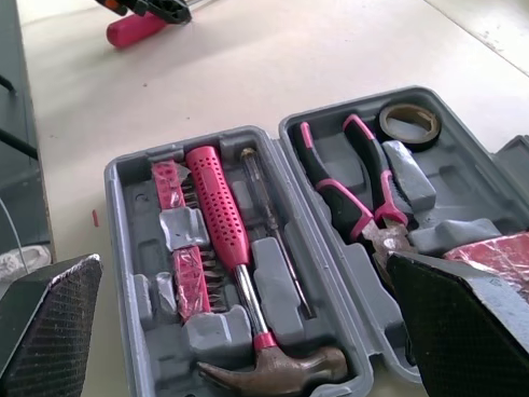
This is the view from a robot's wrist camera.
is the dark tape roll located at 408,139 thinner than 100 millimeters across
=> yep
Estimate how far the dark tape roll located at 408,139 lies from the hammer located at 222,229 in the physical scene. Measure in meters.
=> About 0.150 meters.
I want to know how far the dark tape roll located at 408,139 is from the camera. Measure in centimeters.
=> The camera is 29.7 centimeters from the dark tape roll located at 408,139.
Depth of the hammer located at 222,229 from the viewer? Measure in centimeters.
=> Depth: 26.1 centimeters.
